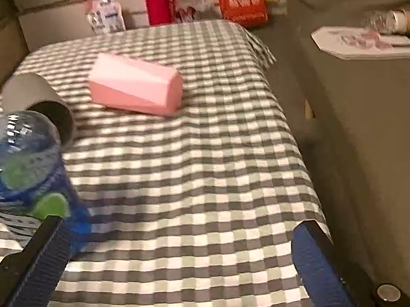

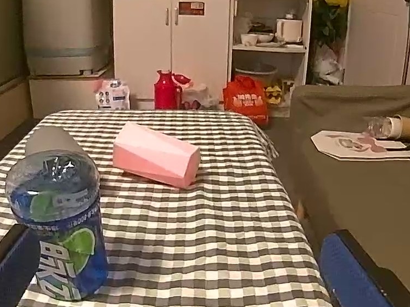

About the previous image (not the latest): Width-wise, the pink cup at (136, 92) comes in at 6.0 centimeters.
